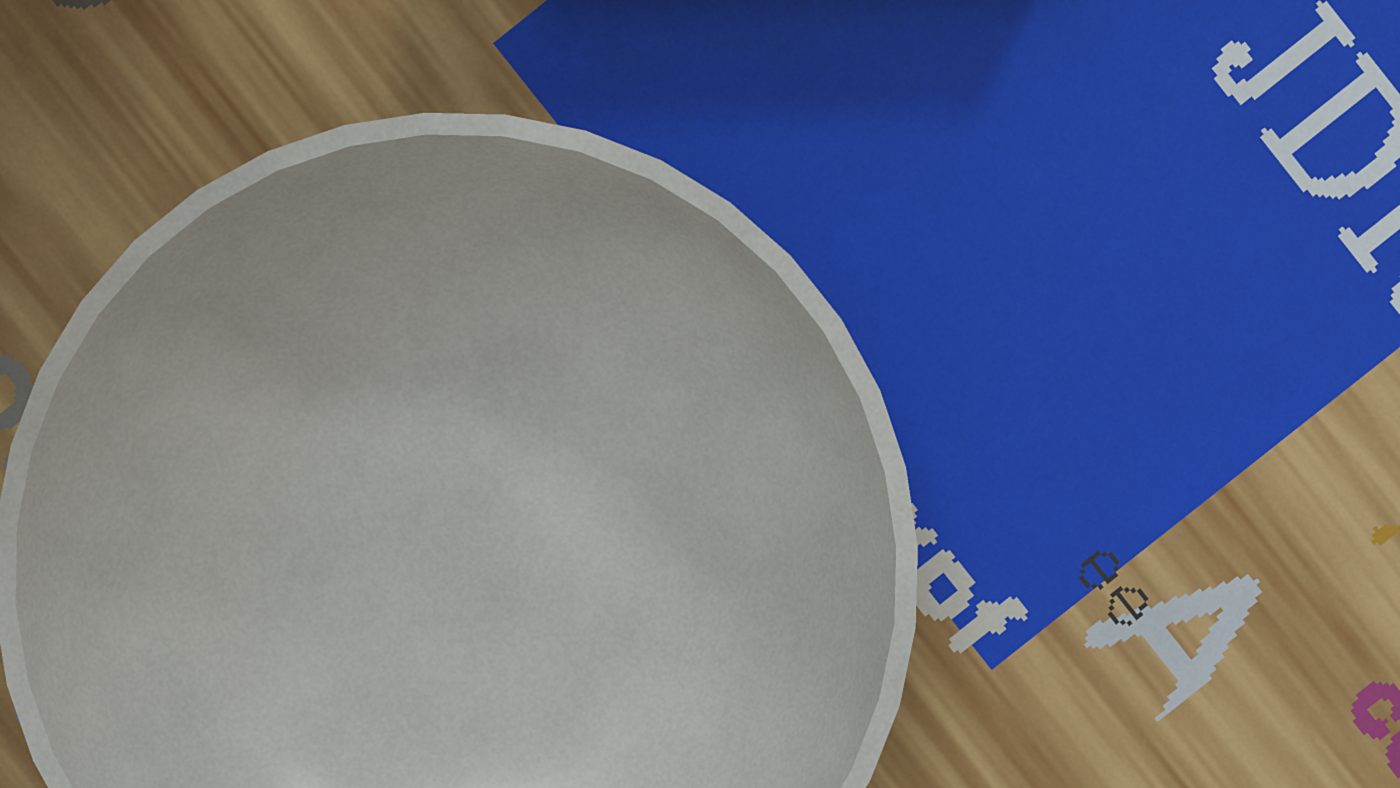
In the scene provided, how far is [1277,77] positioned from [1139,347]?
46mm

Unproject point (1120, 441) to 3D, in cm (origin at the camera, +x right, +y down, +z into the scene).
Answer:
(6.4, 0.7, 39.2)

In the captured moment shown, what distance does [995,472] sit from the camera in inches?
15.43

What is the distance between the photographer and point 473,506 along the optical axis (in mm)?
388

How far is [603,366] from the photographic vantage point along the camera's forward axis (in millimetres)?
387

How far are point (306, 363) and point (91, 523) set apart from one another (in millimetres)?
40

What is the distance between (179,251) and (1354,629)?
185 millimetres

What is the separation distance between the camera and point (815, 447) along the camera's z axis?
37.3 centimetres

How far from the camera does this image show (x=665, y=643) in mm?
389

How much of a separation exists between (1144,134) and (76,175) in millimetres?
163

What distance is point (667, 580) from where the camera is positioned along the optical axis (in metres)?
0.388

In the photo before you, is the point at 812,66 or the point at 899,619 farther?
the point at 812,66

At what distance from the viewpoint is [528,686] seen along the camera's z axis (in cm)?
38.9

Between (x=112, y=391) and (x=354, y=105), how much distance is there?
0.058 metres

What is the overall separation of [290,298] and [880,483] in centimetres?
9.2

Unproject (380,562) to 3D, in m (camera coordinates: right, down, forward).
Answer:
(-0.048, 0.026, 0.388)

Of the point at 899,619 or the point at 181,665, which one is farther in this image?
the point at 181,665

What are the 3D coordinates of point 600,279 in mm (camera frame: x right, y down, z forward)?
(-15, -17, 380)

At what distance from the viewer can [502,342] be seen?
0.387 metres

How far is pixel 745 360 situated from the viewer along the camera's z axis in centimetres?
37.7
